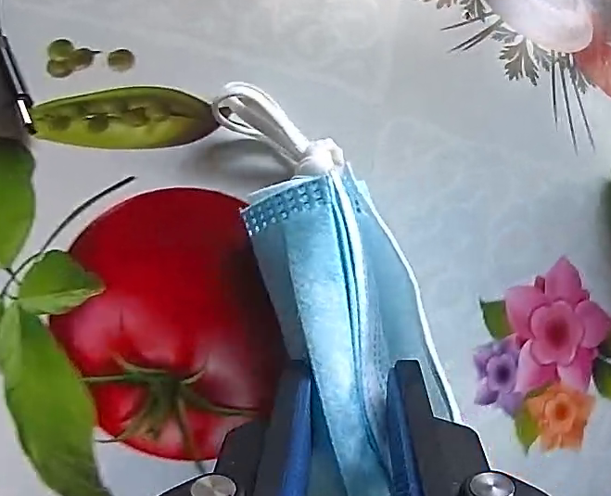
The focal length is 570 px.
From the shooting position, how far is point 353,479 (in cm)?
10.6

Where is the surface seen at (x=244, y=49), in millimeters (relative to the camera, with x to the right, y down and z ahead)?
(-18, -56, 154)

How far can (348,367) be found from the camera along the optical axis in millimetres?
108

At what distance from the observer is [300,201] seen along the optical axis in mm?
114

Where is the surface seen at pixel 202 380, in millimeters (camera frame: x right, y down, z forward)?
(-25, 32, 135)

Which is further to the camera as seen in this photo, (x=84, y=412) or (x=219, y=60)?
(x=219, y=60)

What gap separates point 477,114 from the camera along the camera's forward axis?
6.51 inches

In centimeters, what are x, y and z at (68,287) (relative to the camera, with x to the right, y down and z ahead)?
(-5.9, 1.0, 13.3)

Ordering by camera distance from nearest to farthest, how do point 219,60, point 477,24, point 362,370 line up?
point 362,370 < point 219,60 < point 477,24

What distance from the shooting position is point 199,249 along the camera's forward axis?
0.463ft

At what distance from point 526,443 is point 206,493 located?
10.8 centimetres

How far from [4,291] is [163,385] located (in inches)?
1.84

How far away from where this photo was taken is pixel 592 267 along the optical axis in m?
0.163

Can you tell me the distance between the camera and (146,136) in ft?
0.471

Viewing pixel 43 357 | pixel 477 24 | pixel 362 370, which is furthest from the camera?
pixel 477 24

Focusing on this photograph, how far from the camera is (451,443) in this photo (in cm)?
8.7

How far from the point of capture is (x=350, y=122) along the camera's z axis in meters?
0.156

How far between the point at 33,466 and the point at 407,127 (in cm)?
13.6

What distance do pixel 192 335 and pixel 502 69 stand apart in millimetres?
126

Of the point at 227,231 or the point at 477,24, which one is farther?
the point at 477,24

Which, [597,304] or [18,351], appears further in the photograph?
[597,304]

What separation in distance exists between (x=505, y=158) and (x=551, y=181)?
0.017 metres

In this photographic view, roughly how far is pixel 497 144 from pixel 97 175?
115 mm
